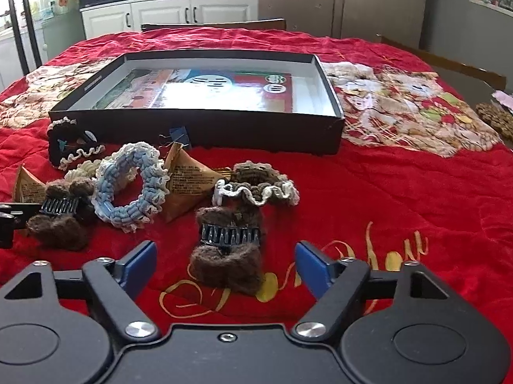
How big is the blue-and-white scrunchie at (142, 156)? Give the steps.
Real size ≈ 6.4 cm
Opposite edges: (111, 224), (151, 145)
Size in the image = √((151 - 111)² + (224 - 145)²) = 89 px
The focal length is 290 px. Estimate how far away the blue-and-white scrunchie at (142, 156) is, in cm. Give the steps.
Depth = focal length × real size / size in the image = 290 × 6.4 / 89 = 20.9 cm
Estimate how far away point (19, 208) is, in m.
0.172
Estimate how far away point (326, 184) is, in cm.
23.9
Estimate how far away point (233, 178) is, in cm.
23.1
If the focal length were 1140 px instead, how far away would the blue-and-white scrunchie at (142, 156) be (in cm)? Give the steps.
Depth = focal length × real size / size in the image = 1140 × 6.4 / 89 = 82.0 cm
